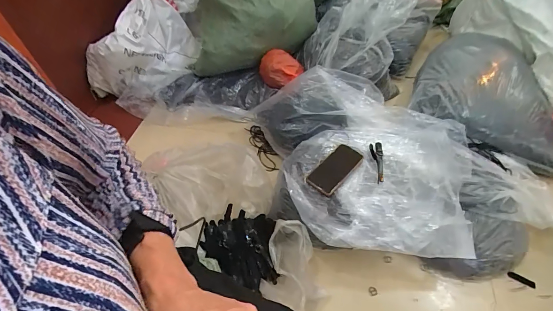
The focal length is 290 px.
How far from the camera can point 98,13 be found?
3.812 ft

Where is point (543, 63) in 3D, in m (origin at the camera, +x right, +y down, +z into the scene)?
(1.058, -0.364, 1.159)

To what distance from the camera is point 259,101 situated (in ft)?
3.66

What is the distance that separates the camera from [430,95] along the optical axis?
1020 millimetres

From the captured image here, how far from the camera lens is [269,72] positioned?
1137mm

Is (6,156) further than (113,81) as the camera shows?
No

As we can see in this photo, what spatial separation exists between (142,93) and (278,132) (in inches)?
24.16

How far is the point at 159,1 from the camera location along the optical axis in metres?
1.16

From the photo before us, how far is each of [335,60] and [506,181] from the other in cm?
71.3

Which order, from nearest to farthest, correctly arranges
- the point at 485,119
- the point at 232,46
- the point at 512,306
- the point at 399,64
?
the point at 512,306, the point at 485,119, the point at 232,46, the point at 399,64

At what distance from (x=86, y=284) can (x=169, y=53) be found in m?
1.22

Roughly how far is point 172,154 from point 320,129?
46.8 cm

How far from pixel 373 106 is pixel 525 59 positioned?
2.736ft

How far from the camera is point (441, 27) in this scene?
5.442 ft

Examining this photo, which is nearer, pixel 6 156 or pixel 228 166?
pixel 6 156

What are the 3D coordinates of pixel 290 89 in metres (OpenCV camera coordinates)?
(0.047, -0.226, 1.000)

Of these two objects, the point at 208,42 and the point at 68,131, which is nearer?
the point at 68,131

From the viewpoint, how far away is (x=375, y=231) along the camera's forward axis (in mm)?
683

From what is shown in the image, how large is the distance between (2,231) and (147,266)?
0.14 m

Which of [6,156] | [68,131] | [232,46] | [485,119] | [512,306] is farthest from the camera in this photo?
[232,46]

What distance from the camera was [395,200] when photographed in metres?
0.71

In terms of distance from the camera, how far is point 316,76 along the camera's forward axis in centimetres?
97.6

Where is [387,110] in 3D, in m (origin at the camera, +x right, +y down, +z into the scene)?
(0.350, -0.142, 0.924)
